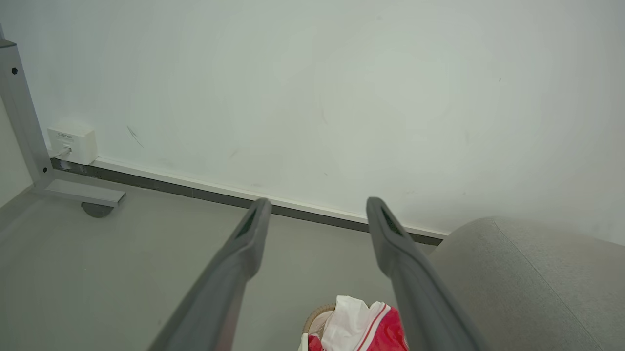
Between the surface at (424, 177) and the surface at (90, 241), which is at greater depth?
Answer:
The surface at (424, 177).
What distance separates the surface at (485, 53) from the camera?
Answer:
563mm.
Estimate how far the surface at (424, 177) lies from the surface at (231, 94) in the physical scene.
Answer:
628mm.
Distance between the surface at (90, 241) and the surface at (78, 105) please
Answer:
350mm.
